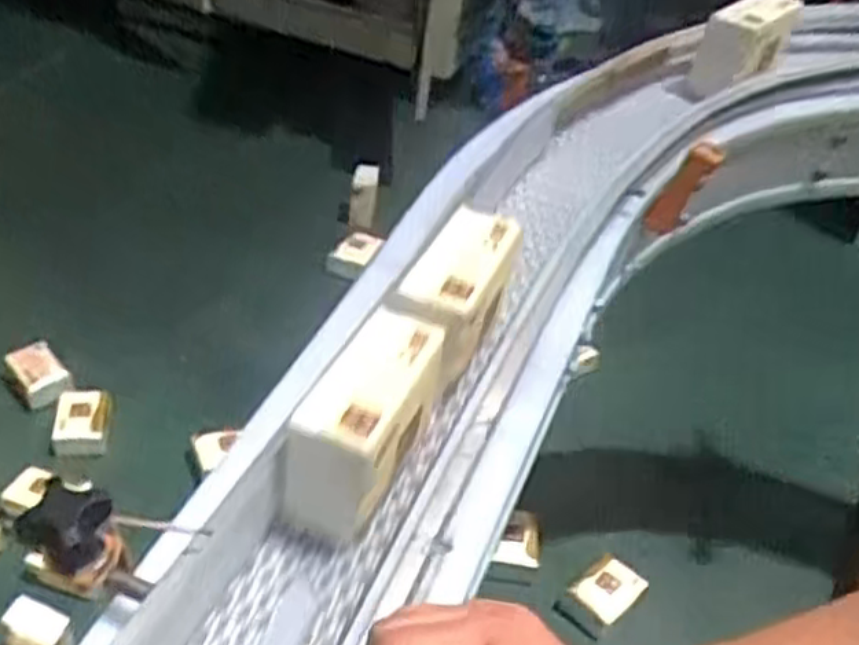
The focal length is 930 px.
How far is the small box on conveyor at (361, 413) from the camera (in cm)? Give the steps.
Endpoints: (419, 319), (295, 528)
Physical size ≈ 15.0 cm
Size in pixels = sqrt((419 - 295)^2 + (528 - 319)^2) = 243 px
Depth = focal length * physical size / size in pixels = 930 * 15.0 / 243 = 57.4 cm
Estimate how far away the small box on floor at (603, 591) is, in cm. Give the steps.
Endpoints: (628, 566), (588, 611)
Physical size ≈ 10.0 cm
Size in pixels = sqrt((628 - 588)^2 + (611 - 566)^2) = 60 px
Depth = focal length * physical size / size in pixels = 930 * 10.0 / 60 = 155.0 cm
